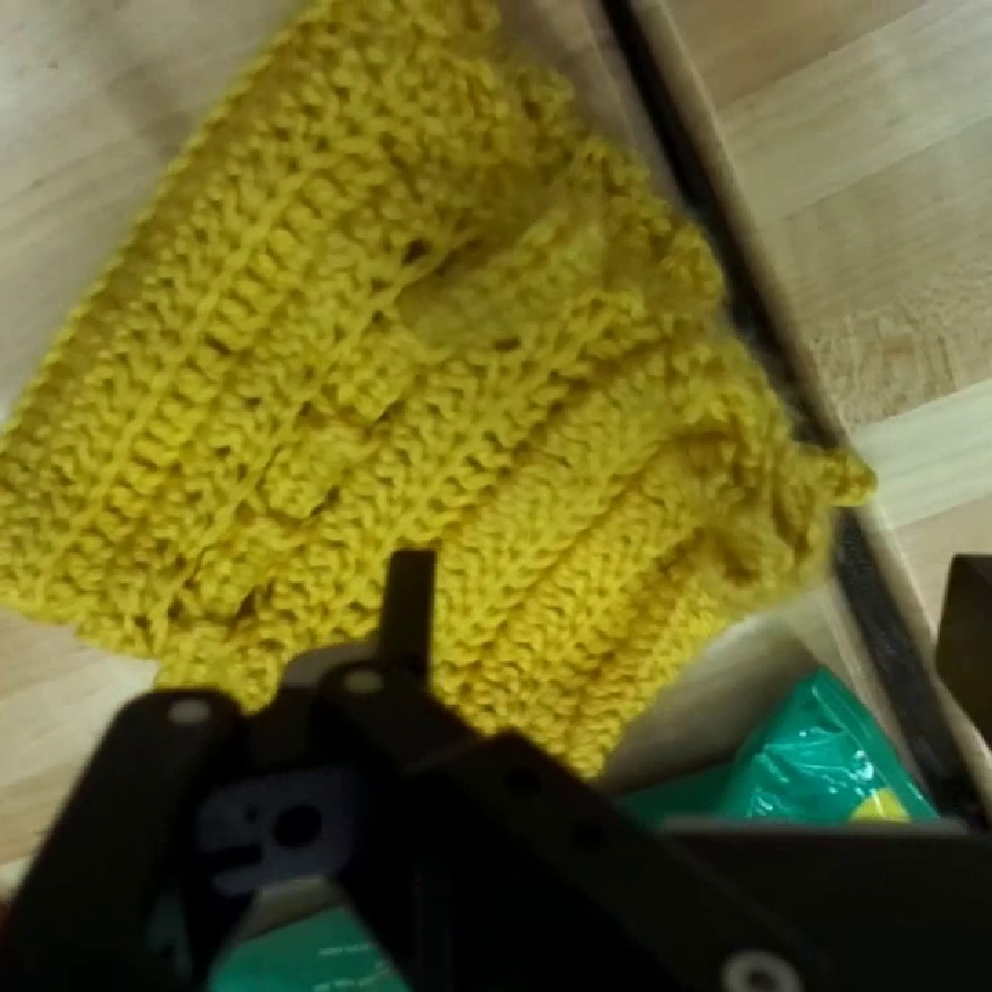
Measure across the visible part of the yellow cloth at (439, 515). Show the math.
Physical span ≈ 16.1 cm
Endpoints: (154, 203), (627, 720)
Span in pixels = √((627 − 154)² + (720 − 203)²) = 701 px
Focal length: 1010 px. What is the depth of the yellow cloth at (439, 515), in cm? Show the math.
Distance from the camera = focal length × physical span ÷ span in pixels = 1010 × 16.1 ÷ 701 = 23.2 cm
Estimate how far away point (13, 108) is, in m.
0.25
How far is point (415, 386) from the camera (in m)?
0.22
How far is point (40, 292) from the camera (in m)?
0.26
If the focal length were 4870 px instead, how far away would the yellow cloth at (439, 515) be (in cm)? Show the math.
Distance from the camera = focal length × physical span ÷ span in pixels = 4870 × 16.1 ÷ 701 = 111.9 cm
